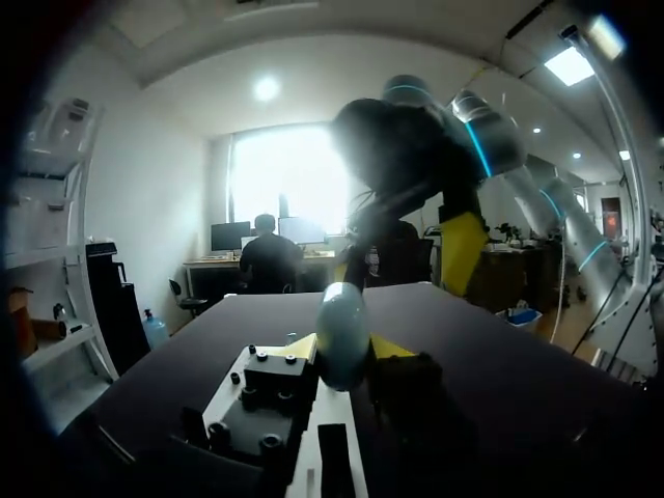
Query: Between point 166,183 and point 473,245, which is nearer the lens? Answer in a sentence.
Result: The nearer to the camera, of point 473,245 and point 166,183, is point 473,245.
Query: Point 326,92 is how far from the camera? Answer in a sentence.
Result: In this image, the depth of point 326,92 is roughly 6.3 feet.
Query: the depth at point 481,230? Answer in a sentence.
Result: The z-distance from the camera to point 481,230 is 0.3 feet.
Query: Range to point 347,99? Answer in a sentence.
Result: The camera sees point 347,99 at a depth of 6.7 feet.
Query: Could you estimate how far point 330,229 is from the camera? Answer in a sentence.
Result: Seen from the camera, point 330,229 lies at a depth of 8.9 feet.
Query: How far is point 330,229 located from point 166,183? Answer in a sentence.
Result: The distance from point 330,229 to point 166,183 is 6.7 feet.
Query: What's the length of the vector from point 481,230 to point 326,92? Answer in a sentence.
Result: From point 481,230 to point 326,92 it is 8.3 feet.
